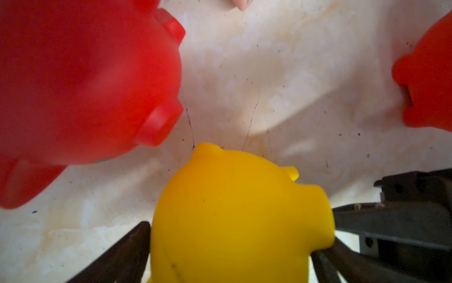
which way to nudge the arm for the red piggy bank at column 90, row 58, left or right left
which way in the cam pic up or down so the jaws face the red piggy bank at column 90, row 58 up
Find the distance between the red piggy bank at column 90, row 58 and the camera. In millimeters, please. 53
